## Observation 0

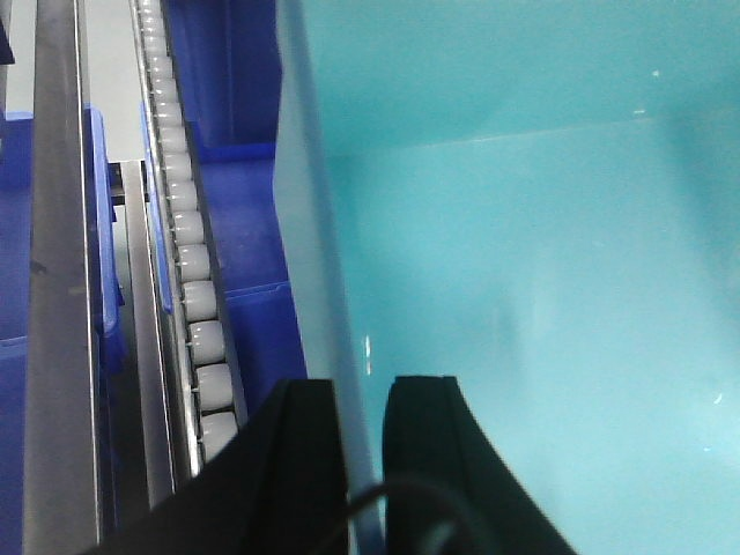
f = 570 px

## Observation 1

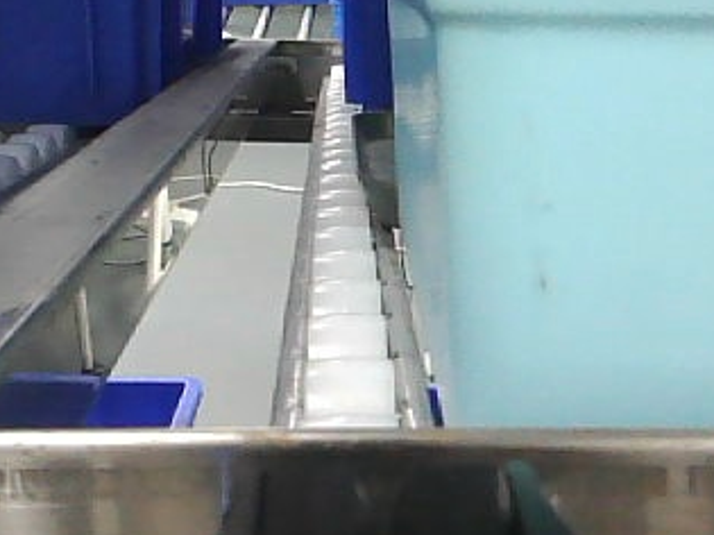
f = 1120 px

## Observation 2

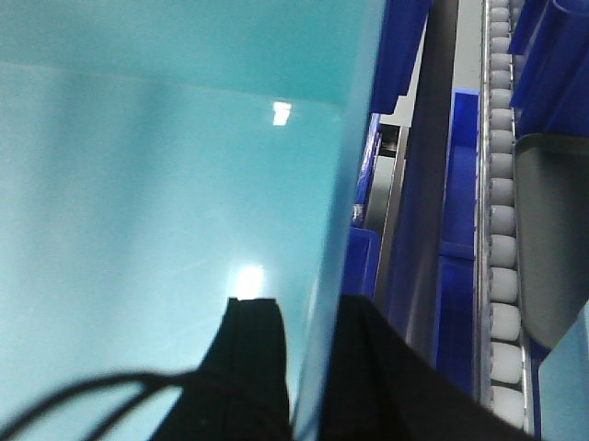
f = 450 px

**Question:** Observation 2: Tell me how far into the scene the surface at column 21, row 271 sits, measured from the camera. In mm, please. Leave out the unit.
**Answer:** 212

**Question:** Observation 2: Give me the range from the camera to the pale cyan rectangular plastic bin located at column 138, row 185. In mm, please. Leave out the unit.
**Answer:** 211

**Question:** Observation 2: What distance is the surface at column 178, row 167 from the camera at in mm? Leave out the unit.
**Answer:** 214

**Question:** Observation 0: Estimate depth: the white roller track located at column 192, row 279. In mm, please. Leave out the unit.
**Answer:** 441

